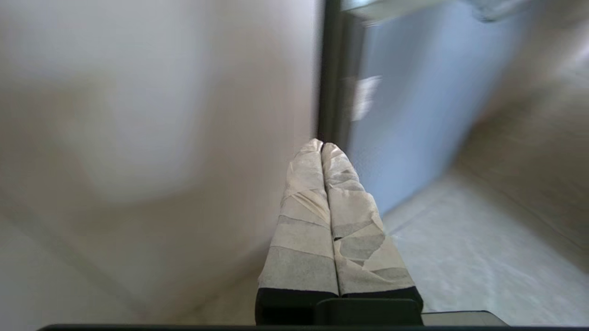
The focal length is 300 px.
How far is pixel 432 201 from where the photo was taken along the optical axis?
1.195m

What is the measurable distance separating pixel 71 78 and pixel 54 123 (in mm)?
64

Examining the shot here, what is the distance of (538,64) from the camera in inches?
52.41

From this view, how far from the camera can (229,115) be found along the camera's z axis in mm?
528

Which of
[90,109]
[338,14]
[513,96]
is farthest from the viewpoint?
[513,96]

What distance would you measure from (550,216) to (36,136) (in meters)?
1.533

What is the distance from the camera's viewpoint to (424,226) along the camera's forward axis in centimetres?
112.7

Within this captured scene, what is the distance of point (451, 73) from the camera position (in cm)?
72.5

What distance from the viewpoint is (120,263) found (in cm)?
60.8

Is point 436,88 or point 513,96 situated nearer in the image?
point 436,88

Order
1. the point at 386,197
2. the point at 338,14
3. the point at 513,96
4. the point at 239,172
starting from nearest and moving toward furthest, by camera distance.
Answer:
1. the point at 338,14
2. the point at 239,172
3. the point at 386,197
4. the point at 513,96

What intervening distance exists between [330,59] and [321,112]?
119 millimetres

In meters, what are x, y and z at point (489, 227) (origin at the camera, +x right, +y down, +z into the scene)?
(0.725, 0.229, 1.128)

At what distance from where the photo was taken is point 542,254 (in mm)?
1061

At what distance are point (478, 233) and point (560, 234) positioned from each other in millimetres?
303

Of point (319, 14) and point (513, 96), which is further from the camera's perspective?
point (513, 96)

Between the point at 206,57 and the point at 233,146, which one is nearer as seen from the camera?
the point at 206,57

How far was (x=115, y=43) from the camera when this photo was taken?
359mm

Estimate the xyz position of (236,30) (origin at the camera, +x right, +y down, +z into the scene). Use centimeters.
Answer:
(-8.3, -19.3, 43.8)

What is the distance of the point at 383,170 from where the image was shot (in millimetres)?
861

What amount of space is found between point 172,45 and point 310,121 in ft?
1.044

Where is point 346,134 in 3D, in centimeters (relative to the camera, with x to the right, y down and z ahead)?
(10.9, -6.7, 64.4)

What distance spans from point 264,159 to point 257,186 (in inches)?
3.29
